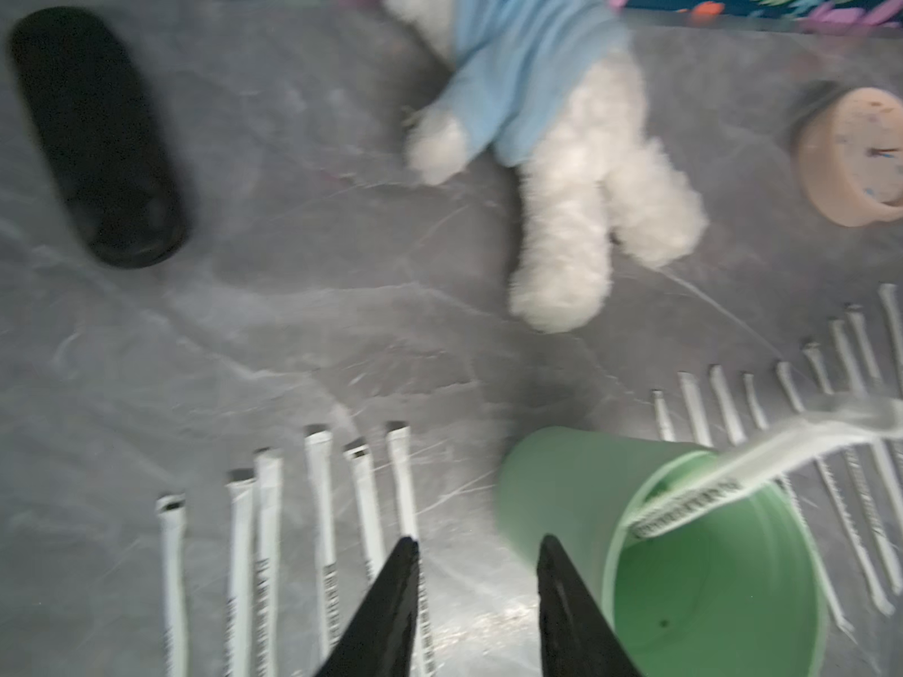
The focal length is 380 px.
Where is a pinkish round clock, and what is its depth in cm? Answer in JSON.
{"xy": [862, 157], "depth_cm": 38.0}
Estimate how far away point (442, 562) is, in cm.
27.4
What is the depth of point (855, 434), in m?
0.12
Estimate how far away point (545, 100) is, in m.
0.24
